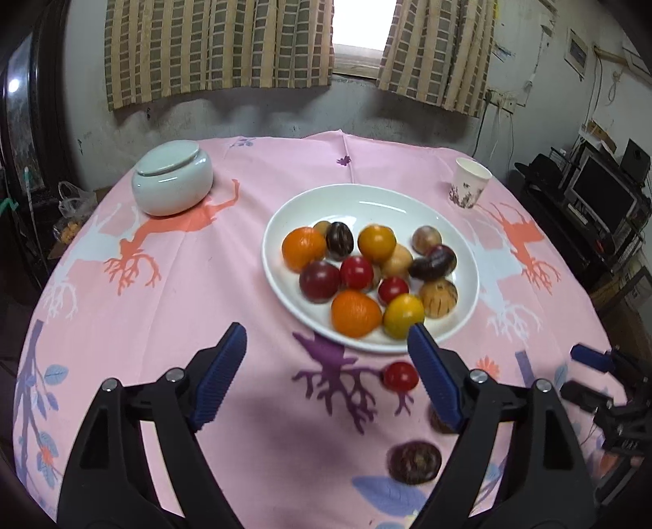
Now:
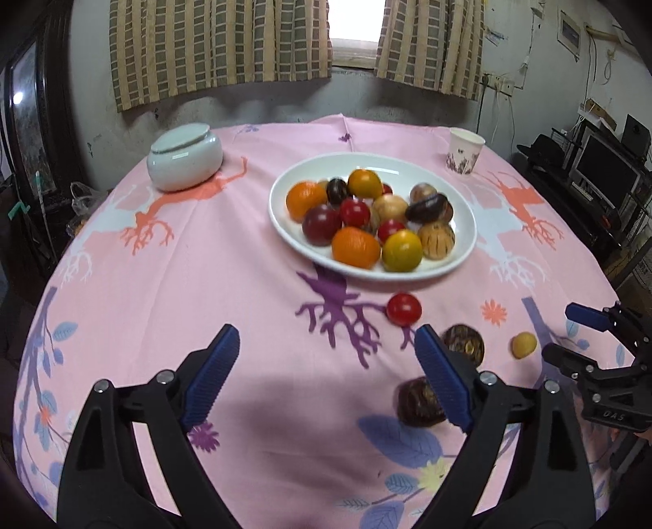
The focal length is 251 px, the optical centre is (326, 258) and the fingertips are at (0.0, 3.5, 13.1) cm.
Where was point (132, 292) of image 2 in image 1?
[121, 340]
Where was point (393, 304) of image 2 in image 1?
[391, 373]
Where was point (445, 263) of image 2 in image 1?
[446, 325]
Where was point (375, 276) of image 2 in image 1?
[375, 349]
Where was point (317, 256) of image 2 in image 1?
[315, 324]
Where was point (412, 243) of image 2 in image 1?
[415, 310]
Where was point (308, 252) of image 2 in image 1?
[305, 319]
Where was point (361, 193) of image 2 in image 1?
[367, 253]
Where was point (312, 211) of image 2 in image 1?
[311, 267]
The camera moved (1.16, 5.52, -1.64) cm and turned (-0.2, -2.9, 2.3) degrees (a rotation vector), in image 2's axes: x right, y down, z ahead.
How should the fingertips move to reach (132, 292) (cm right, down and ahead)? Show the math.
In image 1: (121, 340)
Lens distortion: too large to triangulate
Estimated depth ≈ 20.8 cm
Right of the camera ≈ -20.8 cm
Down from the camera ≈ 3.7 cm
Offset = (right, down, depth) - fingertips = (-20.8, 3.7, 20.8) - (0.0, 3.5, 13.1) = (-20.8, 0.2, 7.7) cm
Between the fingers? no
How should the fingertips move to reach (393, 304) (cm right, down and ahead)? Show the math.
In image 1: (391, 373)
Lens distortion: too large to triangulate
Estimated depth ≈ 20.3 cm
Right of the camera ≈ 5.7 cm
Down from the camera ≈ 3.9 cm
Offset = (right, down, depth) - fingertips = (5.7, 3.9, 20.3) - (0.0, 3.5, 13.1) = (5.7, 0.4, 7.2) cm
Between the fingers? no
